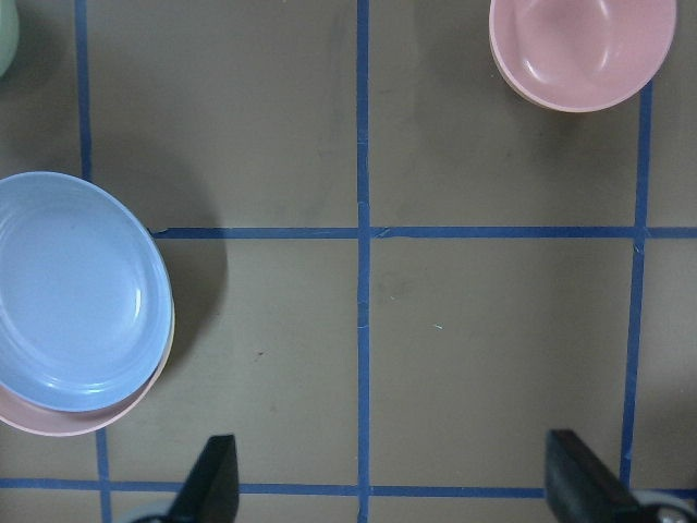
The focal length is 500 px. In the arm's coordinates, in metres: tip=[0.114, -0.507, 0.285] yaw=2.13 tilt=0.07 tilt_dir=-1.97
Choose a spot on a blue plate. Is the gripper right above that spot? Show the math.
Blue plate: at (85, 293)
Going straight down, the gripper lands at: (379, 315)
Error right in the picture ≈ -0.258 m
Error up in the picture ≈ 0.025 m
Picture right, in the arm's axes = (cos(yaw), sin(yaw)) = (cos(2.13), sin(2.13)) = (-0.531, 0.848)
Picture up, in the arm's axes = (-sin(yaw), cos(yaw)) = (-0.848, -0.531)
Move = error right · picture right + error up · picture up = -0.258 · (-0.531, 0.848) + 0.025 · (-0.848, -0.531) = (0.116, -0.232) m
Target = tip + move = (0.114, -0.507) + (0.116, -0.232) = (0.230, -0.739) m
Length of the move = √(0.116² + (-0.232)²) = 0.259 m
Lined up (within 0.02 m)? 0.259 ≥ 0.02, so no
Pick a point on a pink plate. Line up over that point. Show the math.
Pink plate: at (570, 55)
Going straight down, the gripper lands at: (379, 315)
Error right in the picture ≈ 0.162 m
Error up in the picture ≈ 0.219 m
Picture right, in the arm's axes = (cos(yaw), sin(yaw)) = (cos(2.13), sin(2.13)) = (-0.531, 0.848)
Picture up, in the arm's axes = (-sin(yaw), cos(yaw)) = (-0.848, -0.531)
Move = error right · picture right + error up · picture up = 0.162 · (-0.531, 0.848) + 0.219 · (-0.848, -0.531) = (-0.272, 0.021) m
Target = tip + move = (0.114, -0.507) + (-0.272, 0.021) = (-0.158, -0.486) m
Length of the move = √((-0.272)² + 0.021²) = 0.273 m
Lined up before the move (within 0.02 m)? 0.273 ≥ 0.02, so no
